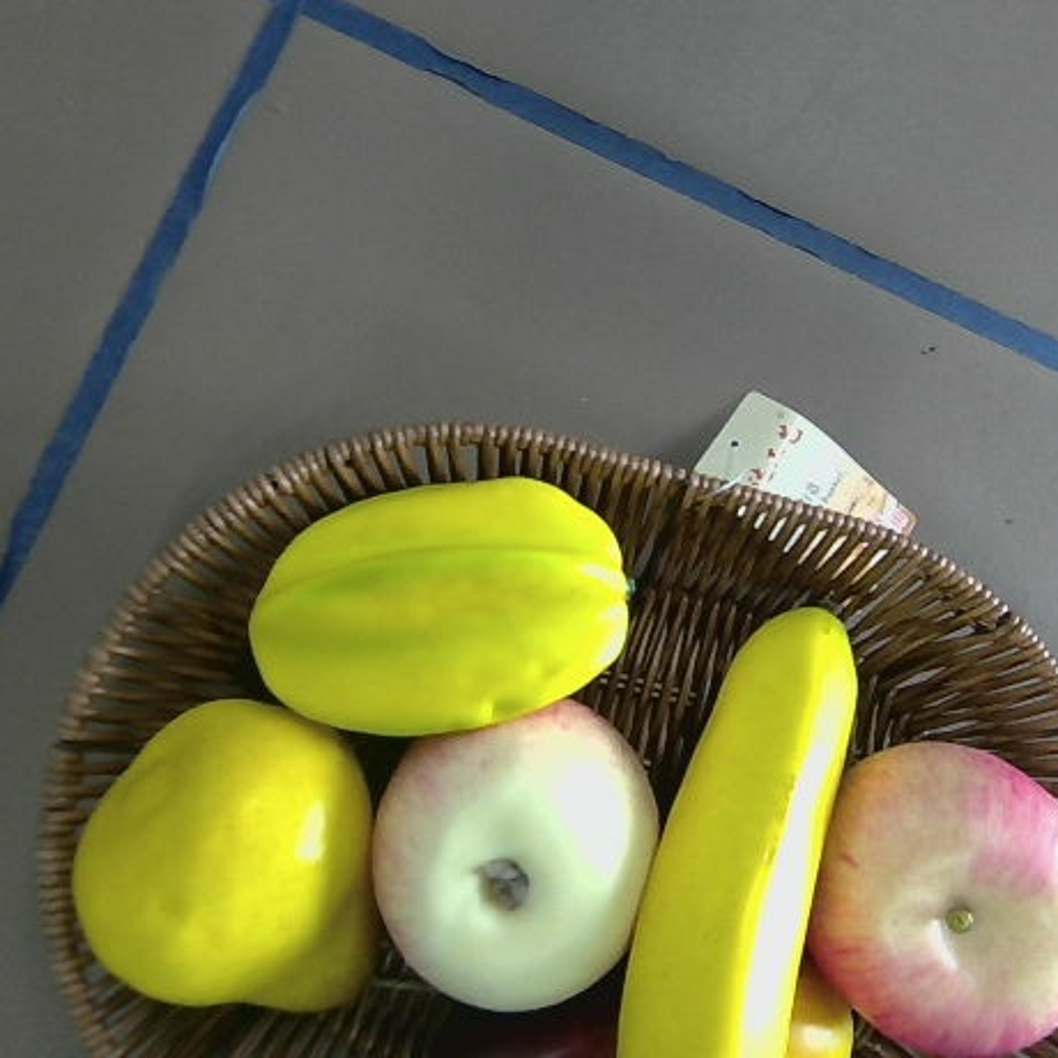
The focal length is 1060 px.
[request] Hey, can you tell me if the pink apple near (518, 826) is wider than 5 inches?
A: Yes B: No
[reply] B
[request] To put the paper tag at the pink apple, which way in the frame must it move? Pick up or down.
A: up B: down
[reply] B
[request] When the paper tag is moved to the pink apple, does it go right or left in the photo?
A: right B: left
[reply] B
